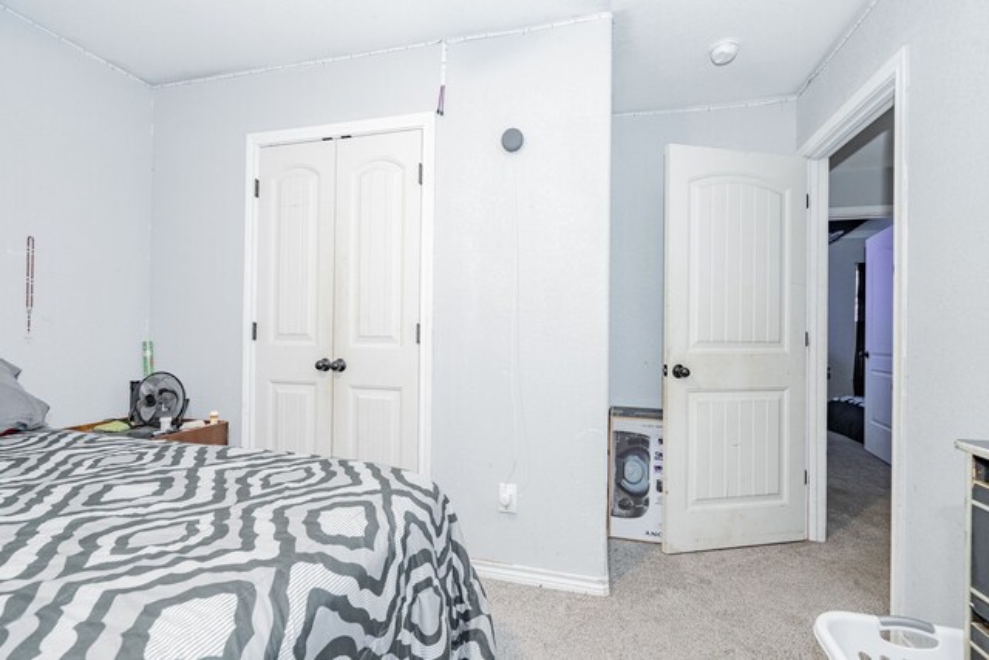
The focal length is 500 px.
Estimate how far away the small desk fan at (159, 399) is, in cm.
251.8
